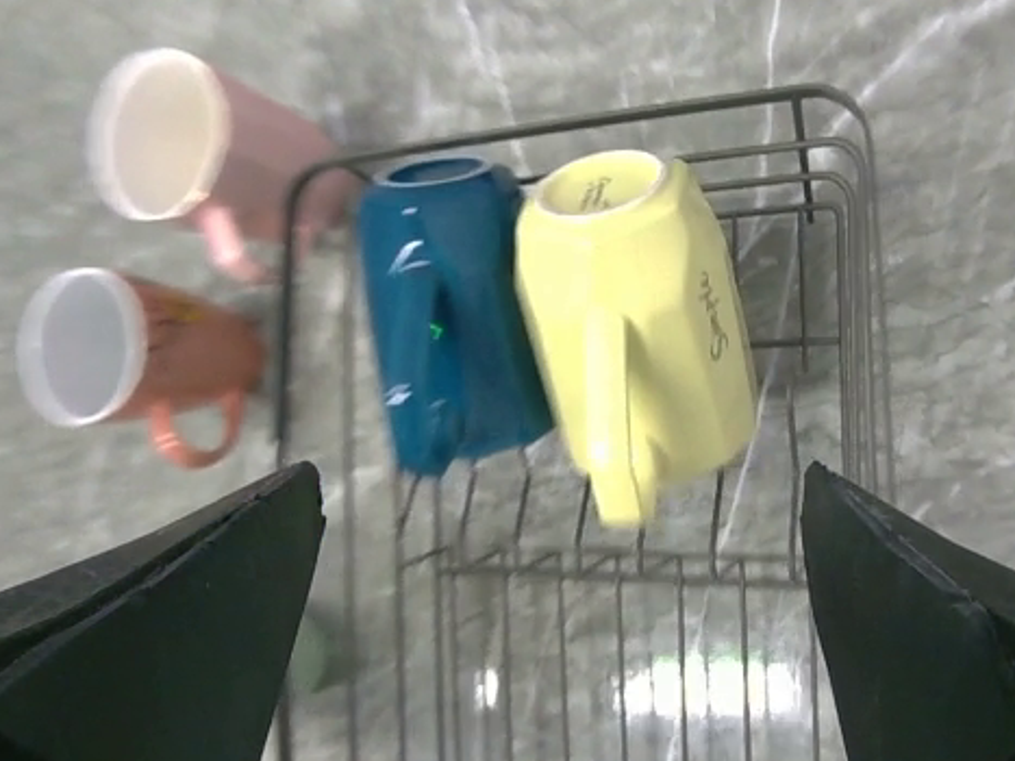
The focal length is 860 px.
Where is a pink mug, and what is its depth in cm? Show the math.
Position in the image: (190, 148)
Edges: (163, 220), (238, 83)
Size in pixels = √((238 - 163)² + (220 - 83)²) = 156 px
True size ≈ 7.5 cm
Distance from the camera = focal length · true size / size in pixels = 860 · 7.5 / 156 = 41.3 cm
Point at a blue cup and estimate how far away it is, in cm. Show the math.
Position in the image: (435, 216)
Edges: (432, 159), (472, 457)
Size in pixels = √((472 - 432)² + (457 - 159)²) = 301 px
True size ≈ 12.1 cm
Distance from the camera = focal length · true size / size in pixels = 860 · 12.1 / 301 = 34.6 cm
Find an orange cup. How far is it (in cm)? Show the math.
Position in the image: (118, 346)
Edges: (117, 419), (161, 285)
Size in pixels = √((161 - 117)² + (419 - 285)²) = 141 px
True size ≈ 7.3 cm
Distance from the camera = focal length · true size / size in pixels = 860 · 7.3 / 141 = 44.5 cm
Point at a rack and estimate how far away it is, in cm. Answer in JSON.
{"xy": [585, 714], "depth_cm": 43.8}
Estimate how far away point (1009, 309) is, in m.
0.372
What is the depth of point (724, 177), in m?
0.421
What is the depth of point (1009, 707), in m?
0.074
